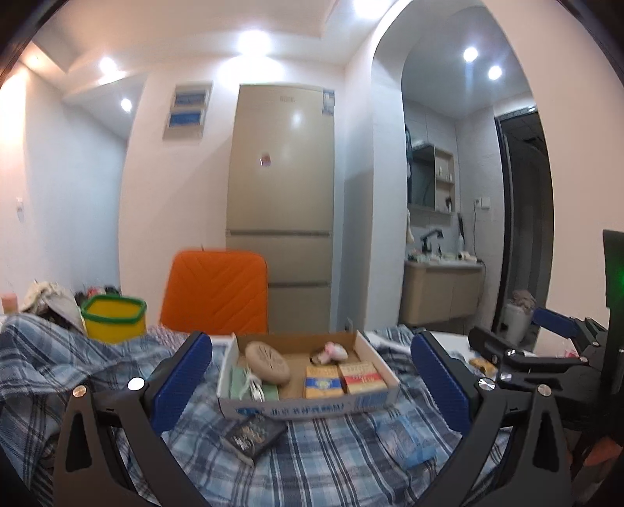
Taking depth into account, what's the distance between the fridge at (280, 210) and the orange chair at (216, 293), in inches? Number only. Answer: 22.1
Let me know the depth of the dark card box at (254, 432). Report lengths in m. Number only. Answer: 0.206
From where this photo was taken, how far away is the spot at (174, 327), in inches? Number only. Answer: 25.9
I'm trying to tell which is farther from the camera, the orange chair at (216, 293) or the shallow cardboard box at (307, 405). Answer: orange chair
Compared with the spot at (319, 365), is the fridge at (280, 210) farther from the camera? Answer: Yep
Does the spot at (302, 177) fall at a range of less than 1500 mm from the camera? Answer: Yep
